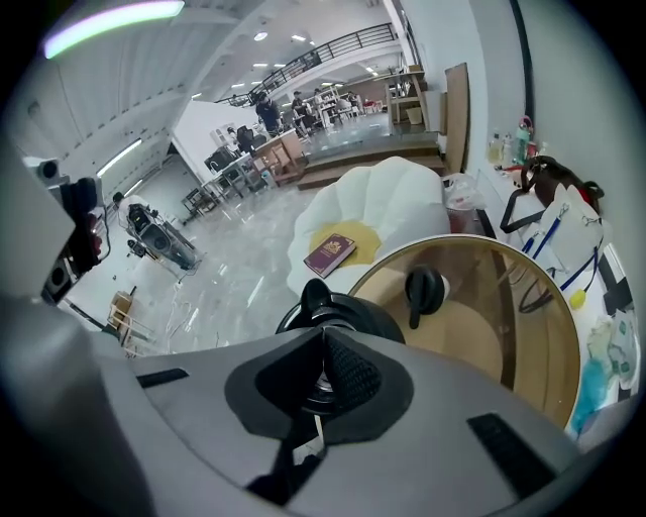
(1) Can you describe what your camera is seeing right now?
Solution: I see a wide fisheye view of a large indoor workspace with a shiny floor, a white scalloped chair, a round amber see-through disc with a black knob, a cluttered white table on the right, and desks and people in the background.
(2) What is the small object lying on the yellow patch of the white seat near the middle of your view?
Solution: It is a dark red booklet that looks like a passport.
(3) From this vantage point, how far off is the spot at (258,129) in m?
Solution: 2.93
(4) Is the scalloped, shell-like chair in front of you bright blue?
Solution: No, the scalloped chair is white, with a yellow patch on its seat.
(5) Please report the distance between the lens and the point at (424,288). (in m)
Solution: 0.23
(6) Give an estimate of the distance between the spot at (239,181) and the point at (424,288). (in m)
Solution: 4.19
(7) Can you tell how far the spot at (241,317) is from the camera in m?
Solution: 1.03
